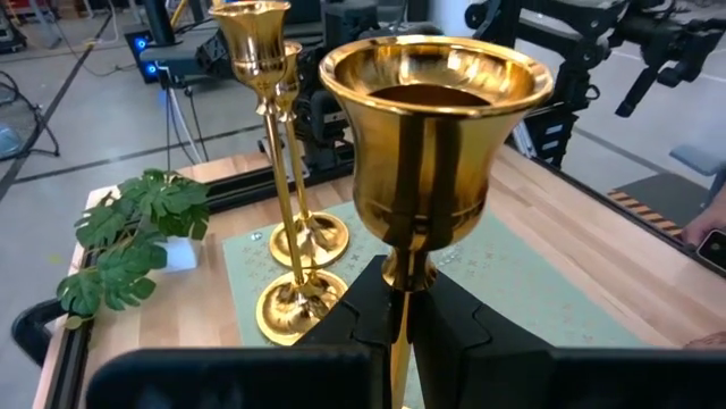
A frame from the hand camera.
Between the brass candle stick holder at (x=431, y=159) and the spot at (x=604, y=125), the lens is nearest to the brass candle stick holder at (x=431, y=159).
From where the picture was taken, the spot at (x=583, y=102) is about 0.832 m away.
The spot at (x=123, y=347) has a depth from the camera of 0.412 m.
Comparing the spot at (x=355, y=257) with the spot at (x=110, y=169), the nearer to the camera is the spot at (x=355, y=257).
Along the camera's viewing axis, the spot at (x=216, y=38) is 0.665 m out.
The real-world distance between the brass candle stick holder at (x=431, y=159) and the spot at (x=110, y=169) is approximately 2.899 m.
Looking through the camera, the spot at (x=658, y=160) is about 2.193 m away.
